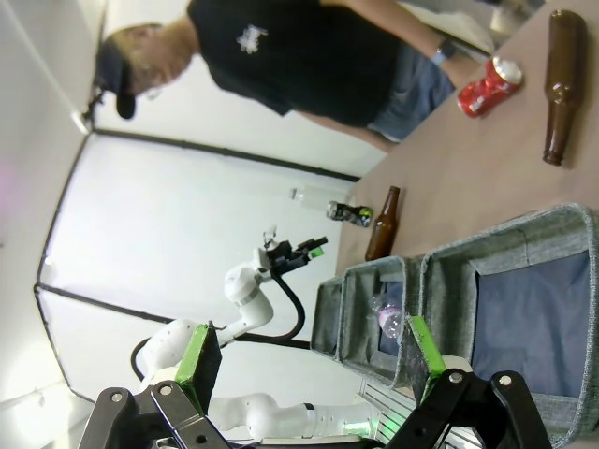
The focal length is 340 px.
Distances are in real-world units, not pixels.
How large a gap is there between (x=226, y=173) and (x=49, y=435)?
7.381 ft

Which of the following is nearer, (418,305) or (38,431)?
(418,305)

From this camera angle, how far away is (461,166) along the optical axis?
1.824 feet

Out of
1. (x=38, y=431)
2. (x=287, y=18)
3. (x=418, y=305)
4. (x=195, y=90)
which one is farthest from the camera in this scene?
(x=38, y=431)

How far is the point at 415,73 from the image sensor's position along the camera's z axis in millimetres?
740

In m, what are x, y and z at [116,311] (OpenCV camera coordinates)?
(-0.862, 0.374, 1.409)

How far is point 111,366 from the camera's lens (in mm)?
1530

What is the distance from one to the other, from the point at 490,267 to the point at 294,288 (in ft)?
3.928

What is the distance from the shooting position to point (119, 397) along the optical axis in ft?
0.280

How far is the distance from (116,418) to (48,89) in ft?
7.461

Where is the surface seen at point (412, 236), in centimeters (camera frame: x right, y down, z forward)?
(24.2, 1.0, 70.9)

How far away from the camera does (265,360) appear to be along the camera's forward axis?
1.489 metres

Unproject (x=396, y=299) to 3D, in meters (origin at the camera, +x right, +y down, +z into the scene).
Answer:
(0.206, 0.147, 0.700)

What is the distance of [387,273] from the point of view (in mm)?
737

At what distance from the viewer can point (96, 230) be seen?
1478 millimetres

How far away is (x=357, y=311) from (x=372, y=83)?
554 millimetres

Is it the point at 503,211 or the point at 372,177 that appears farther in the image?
the point at 372,177

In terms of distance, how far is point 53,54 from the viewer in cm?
146.2

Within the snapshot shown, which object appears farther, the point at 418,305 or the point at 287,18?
the point at 287,18

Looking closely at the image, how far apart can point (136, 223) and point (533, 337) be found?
1.622 meters

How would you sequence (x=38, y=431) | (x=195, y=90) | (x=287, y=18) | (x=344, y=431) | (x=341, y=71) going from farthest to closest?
(x=38, y=431)
(x=195, y=90)
(x=344, y=431)
(x=341, y=71)
(x=287, y=18)

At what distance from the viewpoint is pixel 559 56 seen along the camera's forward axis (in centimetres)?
28.0

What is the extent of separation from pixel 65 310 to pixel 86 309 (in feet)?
0.479
